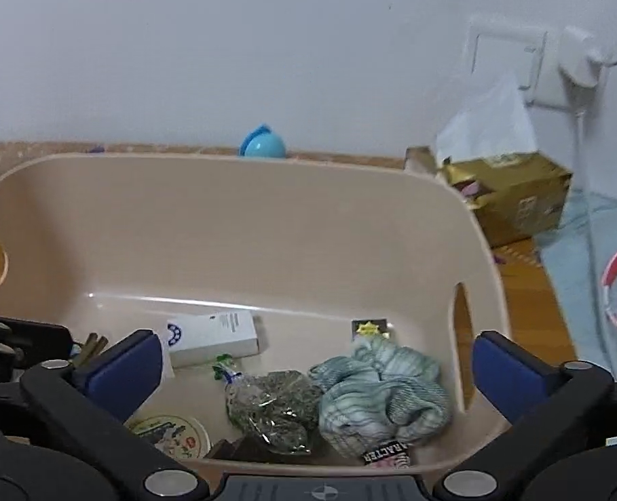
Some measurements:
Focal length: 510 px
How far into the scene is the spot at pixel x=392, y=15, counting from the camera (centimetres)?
48.8 centimetres.
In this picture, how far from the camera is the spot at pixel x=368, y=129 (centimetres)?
56.7 centimetres.
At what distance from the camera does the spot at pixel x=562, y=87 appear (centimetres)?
49.4 centimetres.
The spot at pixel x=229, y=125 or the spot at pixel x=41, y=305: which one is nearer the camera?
The spot at pixel x=41, y=305.
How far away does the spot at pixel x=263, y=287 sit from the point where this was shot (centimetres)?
35.2 centimetres.
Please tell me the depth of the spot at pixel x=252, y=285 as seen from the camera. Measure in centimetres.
35.2 centimetres.
